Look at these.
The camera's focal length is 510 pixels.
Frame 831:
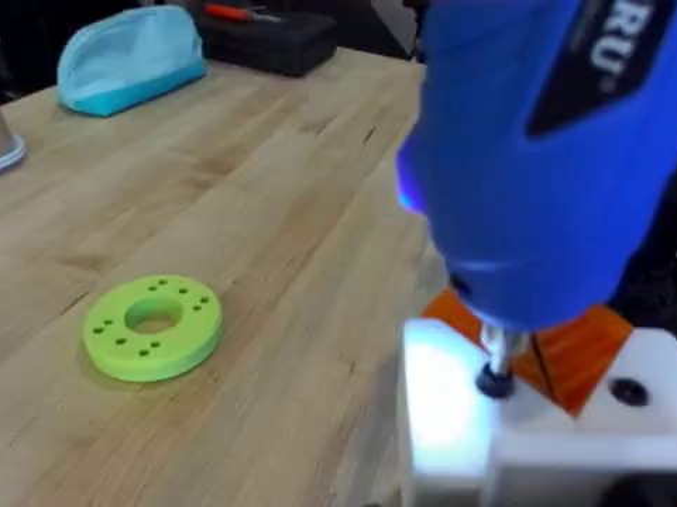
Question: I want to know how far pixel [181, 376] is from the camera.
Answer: Maybe 345 mm.

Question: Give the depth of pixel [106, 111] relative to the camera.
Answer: Its depth is about 645 mm.

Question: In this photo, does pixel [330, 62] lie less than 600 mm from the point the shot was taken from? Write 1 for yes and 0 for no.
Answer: 0

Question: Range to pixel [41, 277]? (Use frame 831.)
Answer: Roughly 414 mm.

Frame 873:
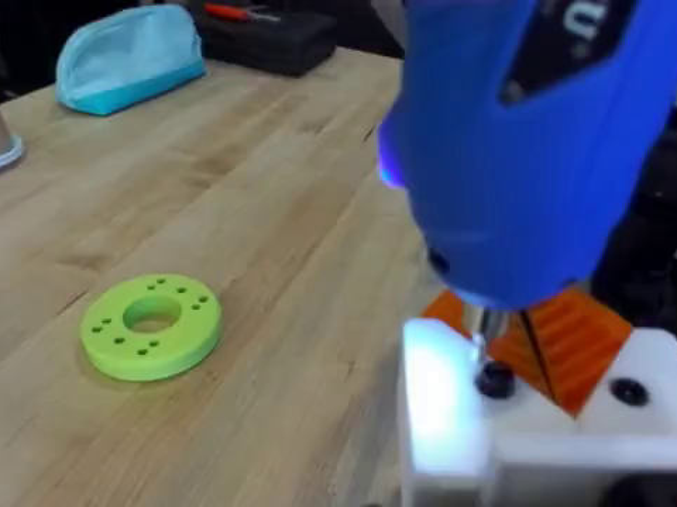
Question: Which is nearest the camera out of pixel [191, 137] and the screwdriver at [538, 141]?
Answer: That would be the screwdriver at [538, 141].

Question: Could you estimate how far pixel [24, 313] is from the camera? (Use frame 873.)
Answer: Maybe 382 mm.

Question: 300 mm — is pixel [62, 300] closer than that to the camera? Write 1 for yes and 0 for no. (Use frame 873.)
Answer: 0

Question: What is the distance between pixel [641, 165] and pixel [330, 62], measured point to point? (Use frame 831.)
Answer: roughly 851 mm

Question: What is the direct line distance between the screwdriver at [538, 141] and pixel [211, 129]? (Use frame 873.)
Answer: I get 615 mm.

